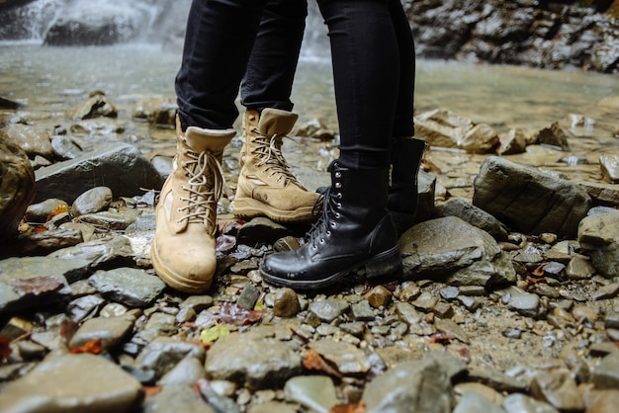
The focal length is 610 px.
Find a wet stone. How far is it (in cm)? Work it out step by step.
Pixel: (252, 360)
Edges: (207, 358), (300, 362)
Apparent span = √((300 − 207)² + (362 − 358)²) = 93 px
Physical span ≈ 14.3 cm
Depth = focal length × physical span / apparent span = 610 × 14.3 / 93 = 93.8 cm
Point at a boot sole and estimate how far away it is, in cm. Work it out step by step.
Pixel: (360, 269)
Edges: (266, 281), (400, 262)
Apparent span = √((400 − 266)² + (281 − 262)²) = 135 px
Physical span ≈ 25.6 cm
Depth = focal length × physical span / apparent span = 610 × 25.6 / 135 = 115.7 cm
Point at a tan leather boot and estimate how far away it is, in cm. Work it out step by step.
Pixel: (190, 210)
Edges: (178, 289), (202, 129)
Apparent span = √((202 − 178)² + (289 − 129)²) = 162 px
Physical span ≈ 31.5 cm
Depth = focal length × physical span / apparent span = 610 × 31.5 / 162 = 118.6 cm
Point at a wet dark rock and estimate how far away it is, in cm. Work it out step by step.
Pixel: (98, 174)
Edges: (37, 182), (152, 166)
Apparent span = √((152 − 37)² + (182 − 166)²) = 116 px
Physical span ≈ 30.0 cm
Depth = focal length × physical span / apparent span = 610 × 30.0 / 116 = 157.8 cm
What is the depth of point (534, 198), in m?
1.395
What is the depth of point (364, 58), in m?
1.018
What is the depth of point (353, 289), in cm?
116.5
